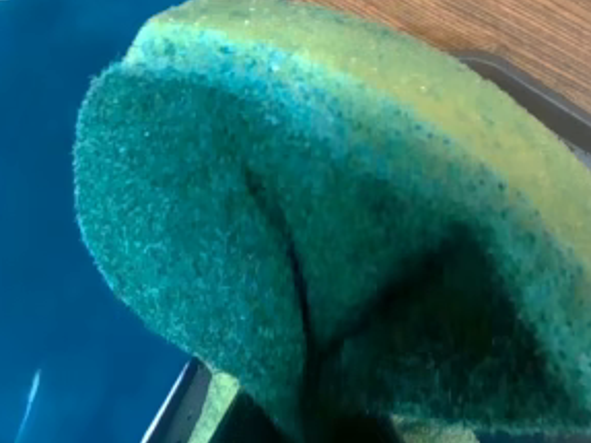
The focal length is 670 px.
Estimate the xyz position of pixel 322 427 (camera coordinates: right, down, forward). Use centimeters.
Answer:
(0.3, 2.5, 8.2)

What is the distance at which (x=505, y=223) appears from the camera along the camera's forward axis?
0.068 m

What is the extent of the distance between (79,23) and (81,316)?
131mm

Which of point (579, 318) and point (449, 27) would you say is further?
point (449, 27)

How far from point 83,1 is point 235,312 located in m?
0.233

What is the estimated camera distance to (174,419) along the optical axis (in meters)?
0.333

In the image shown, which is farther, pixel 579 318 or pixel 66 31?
pixel 66 31

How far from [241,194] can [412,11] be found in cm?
24.7

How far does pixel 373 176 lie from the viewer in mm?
72

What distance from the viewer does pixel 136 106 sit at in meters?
0.080

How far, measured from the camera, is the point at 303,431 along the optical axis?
0.082 meters

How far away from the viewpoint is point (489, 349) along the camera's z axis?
0.073 meters

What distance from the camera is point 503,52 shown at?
31.2 cm

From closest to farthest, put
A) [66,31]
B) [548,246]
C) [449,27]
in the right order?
[548,246] → [66,31] → [449,27]

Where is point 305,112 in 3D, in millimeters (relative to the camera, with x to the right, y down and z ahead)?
(1, -12, 72)

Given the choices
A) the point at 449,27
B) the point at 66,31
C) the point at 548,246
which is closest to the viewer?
the point at 548,246

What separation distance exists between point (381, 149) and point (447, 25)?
0.257m

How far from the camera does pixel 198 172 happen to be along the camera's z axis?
8.1cm

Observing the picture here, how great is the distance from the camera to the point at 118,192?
85mm

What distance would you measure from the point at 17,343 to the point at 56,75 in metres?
0.123

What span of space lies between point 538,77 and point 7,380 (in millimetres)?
288

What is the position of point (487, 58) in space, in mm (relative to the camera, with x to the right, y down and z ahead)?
(90, -76, 306)
